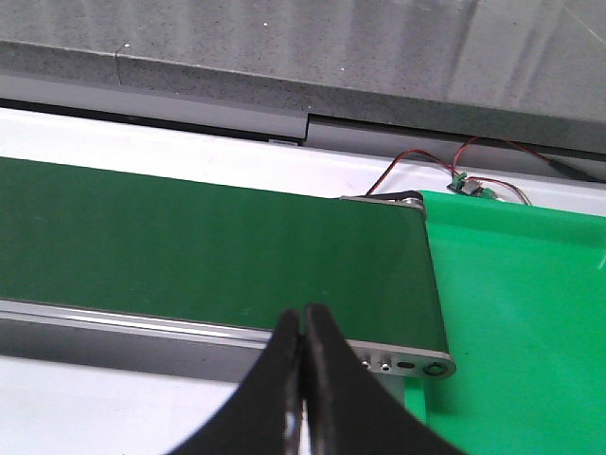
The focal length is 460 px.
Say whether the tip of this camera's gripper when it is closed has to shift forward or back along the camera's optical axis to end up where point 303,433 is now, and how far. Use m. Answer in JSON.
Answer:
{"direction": "back", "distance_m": 0.026}

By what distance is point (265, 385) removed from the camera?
79mm

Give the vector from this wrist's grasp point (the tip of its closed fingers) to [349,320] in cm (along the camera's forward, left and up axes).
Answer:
(20.2, -2.9, -3.9)

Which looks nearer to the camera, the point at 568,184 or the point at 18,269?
the point at 18,269

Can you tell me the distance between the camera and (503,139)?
548 millimetres

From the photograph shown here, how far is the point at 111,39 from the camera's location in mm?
543

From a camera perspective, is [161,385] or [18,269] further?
[161,385]

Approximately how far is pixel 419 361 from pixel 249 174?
0.301 meters

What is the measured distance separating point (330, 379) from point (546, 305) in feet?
1.342

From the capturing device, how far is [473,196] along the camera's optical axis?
0.528 metres

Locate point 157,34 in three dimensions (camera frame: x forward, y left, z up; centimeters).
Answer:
(56.8, 18.1, 22.2)

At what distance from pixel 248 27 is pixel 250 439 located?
62.3 centimetres

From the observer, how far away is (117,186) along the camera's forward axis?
1.290ft

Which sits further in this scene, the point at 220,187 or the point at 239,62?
the point at 239,62

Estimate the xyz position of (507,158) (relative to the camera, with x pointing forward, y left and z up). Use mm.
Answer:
(571, -247, 72)

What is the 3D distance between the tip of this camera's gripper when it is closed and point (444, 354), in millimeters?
214

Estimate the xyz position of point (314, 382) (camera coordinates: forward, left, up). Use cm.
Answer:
(8.6, -0.2, -3.0)

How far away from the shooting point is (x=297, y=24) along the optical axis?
64.7 cm

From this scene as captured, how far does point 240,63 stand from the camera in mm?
533

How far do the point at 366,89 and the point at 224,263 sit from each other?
27.7 centimetres

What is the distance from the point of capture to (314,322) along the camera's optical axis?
103 mm

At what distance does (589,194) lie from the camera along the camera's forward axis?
1.818 ft

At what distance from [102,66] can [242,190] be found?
0.252 meters

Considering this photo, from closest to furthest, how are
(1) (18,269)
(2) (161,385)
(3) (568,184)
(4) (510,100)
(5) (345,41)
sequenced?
(1) (18,269) < (2) (161,385) < (4) (510,100) < (3) (568,184) < (5) (345,41)

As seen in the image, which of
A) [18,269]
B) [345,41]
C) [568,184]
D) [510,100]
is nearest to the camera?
[18,269]

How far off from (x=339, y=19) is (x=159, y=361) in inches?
21.21

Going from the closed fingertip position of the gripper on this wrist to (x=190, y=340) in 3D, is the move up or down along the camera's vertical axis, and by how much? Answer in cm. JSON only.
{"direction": "down", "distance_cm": 5.1}
